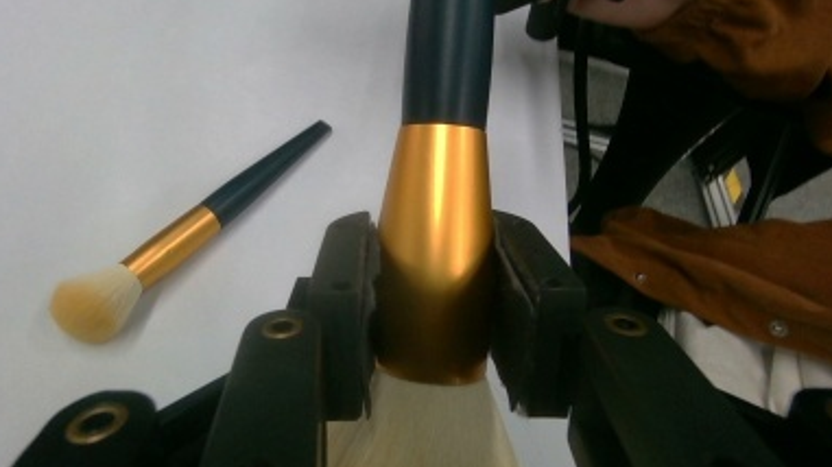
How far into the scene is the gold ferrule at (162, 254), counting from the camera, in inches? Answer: Depth: 8.4 inches.
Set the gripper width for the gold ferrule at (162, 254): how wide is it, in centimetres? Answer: About 1.6 centimetres across.
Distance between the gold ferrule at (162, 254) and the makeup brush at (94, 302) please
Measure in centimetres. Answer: They're about 3.4 centimetres apart.
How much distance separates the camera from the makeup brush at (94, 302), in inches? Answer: About 7.5 inches.
